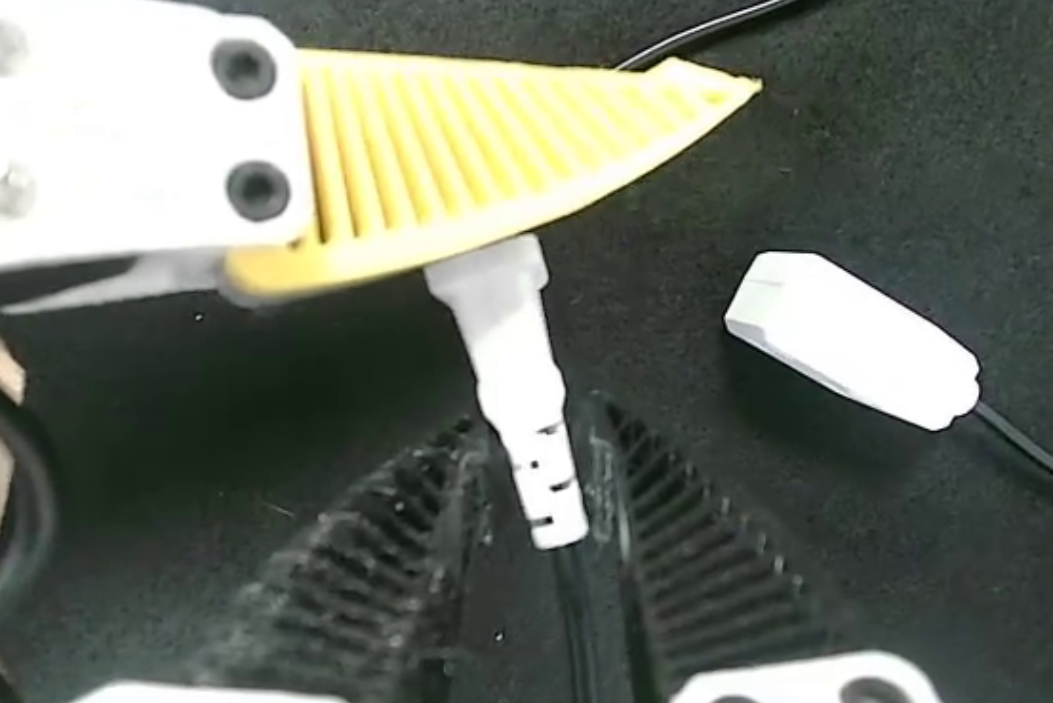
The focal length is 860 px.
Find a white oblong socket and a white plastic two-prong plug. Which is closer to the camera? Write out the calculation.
White oblong socket: pixel (850, 343), depth ≈ 17.6 cm
White plastic two-prong plug: pixel (513, 343), depth ≈ 11.3 cm
Compare the depths: 11.3 < 17.6
Closer: white plastic two-prong plug
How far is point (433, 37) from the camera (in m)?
0.199
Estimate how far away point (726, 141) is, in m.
0.203
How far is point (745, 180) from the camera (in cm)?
20.4
